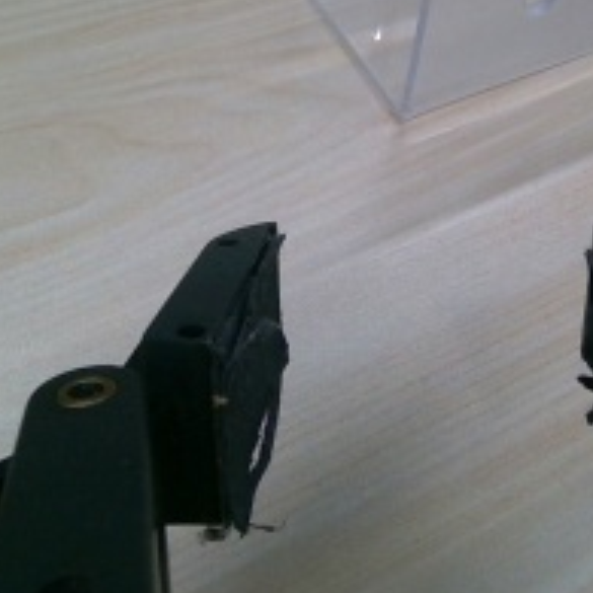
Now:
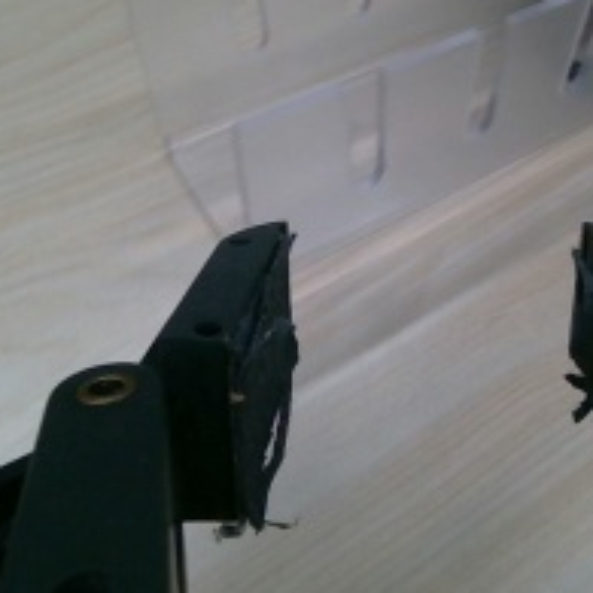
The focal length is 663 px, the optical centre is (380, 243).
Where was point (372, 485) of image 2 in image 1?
[520, 313]
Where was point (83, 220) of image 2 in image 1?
[215, 34]
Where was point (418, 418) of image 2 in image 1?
[567, 256]
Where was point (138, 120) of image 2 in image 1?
out of view
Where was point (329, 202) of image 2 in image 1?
[496, 18]
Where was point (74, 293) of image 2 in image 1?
[208, 100]
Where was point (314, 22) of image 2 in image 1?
out of view
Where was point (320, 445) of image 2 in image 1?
[466, 270]
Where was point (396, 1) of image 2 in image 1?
out of view
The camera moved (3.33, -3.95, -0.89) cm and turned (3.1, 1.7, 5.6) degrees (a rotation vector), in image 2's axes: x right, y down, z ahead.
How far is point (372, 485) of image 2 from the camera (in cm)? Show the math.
In image 1: (520, 313)
Lens distortion: small
Corrected for the turn = (520, 313) rotated by (-3.1, -1.7, -5.6) degrees = (508, 336)
Shift in y = 336 − 485 = -149 px
Pixels from centre = 336 − 243 = 93 px
Depth = (focal length × move down − pixels from centre × move ahead) / shift = (663 × (-3.95) − 93 × (-0.89)) / (-149) = (-2618.85 − (-82.77)) / (-149) = -2536.08 / (-149) = 17.0 cm
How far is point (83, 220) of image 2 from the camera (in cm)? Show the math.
In image 1: (215, 34)
Lens distortion: small
Corrected for the turn = (215, 34) rotated by (-3.1, -1.7, -5.6) degrees = (179, 89)
Shift in y = 89 − 220 = -131 px
Pixels from centre = 89 − 243 = -154 px
Depth = (focal length × move down − pixels from centre × move ahead) / shift = (663 × (-3.95) − (-154) × (-0.89)) / (-131) = (-2618.85 − 137.06) / (-131) = -2755.91 / (-131) = 21.0 cm
